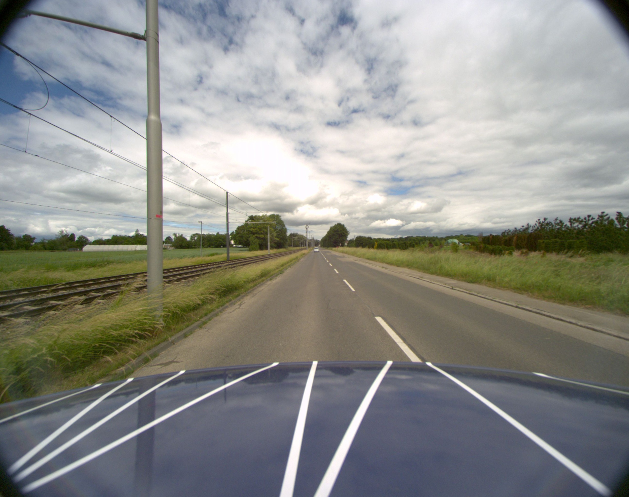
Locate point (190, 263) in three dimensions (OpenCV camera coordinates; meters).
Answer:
(-14.51, 1.47, 25.51)

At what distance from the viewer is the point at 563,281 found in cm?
678

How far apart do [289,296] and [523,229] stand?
55.2m

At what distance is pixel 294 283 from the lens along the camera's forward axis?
429 inches

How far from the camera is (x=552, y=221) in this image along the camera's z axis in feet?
106

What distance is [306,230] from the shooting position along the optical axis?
220 ft

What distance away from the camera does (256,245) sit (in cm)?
7749

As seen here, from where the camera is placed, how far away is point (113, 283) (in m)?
11.5

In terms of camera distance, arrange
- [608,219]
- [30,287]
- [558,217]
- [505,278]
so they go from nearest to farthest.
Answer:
[505,278] < [30,287] < [608,219] < [558,217]

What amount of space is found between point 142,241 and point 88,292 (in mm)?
8995

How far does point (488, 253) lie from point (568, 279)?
87.6 ft

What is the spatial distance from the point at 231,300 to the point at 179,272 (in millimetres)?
12327

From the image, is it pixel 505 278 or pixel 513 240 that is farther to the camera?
pixel 513 240

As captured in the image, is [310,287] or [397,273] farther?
[397,273]

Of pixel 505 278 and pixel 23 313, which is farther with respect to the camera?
pixel 505 278

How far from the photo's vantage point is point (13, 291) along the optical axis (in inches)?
412

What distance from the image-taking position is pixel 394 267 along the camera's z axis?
17655 mm

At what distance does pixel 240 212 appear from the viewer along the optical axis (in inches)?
1417

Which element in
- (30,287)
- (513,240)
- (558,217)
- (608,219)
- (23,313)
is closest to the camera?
(23,313)

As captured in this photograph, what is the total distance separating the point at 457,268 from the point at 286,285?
27.6 feet

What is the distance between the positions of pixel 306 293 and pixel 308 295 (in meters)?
0.45

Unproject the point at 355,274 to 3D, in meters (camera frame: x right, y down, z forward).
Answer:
(2.43, 1.47, 13.62)

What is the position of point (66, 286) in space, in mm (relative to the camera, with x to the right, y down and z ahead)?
(-12111, 1737, 10731)
